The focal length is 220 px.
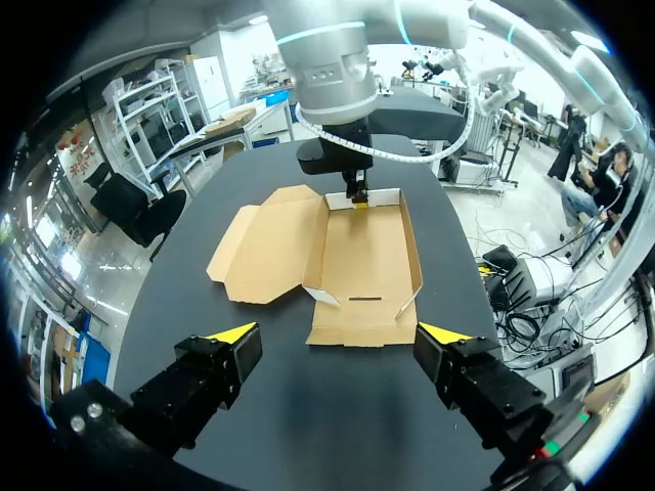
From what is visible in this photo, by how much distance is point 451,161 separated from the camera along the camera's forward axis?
146.7 cm

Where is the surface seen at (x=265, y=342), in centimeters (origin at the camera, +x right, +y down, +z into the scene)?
(-9.8, 12.3, 26.7)

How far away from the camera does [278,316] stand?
29.1cm

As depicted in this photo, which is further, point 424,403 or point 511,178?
point 511,178

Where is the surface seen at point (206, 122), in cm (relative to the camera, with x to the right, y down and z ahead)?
(-217.6, -218.0, 259.9)

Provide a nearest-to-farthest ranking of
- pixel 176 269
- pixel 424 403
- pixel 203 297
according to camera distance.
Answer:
pixel 424 403 → pixel 203 297 → pixel 176 269

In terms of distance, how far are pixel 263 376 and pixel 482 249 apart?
4.876ft

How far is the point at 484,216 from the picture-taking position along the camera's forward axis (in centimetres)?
141.1

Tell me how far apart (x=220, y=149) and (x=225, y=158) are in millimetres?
1761

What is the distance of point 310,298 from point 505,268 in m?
1.28

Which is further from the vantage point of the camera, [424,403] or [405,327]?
[405,327]

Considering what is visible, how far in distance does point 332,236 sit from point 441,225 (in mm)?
205

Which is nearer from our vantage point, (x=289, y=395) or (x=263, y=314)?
(x=289, y=395)

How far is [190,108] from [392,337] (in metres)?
4.00

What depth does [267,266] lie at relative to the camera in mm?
301

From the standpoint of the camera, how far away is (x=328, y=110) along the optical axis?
0.650 feet

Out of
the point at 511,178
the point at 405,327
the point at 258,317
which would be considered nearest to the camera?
the point at 405,327

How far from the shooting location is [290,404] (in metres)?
0.21

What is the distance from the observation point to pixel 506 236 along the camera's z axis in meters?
1.26

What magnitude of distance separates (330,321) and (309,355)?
0.05 m

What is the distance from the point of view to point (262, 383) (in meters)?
0.23

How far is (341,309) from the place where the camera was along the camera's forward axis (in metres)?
0.29

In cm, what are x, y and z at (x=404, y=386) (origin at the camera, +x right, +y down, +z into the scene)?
(8.1, 15.9, 21.2)
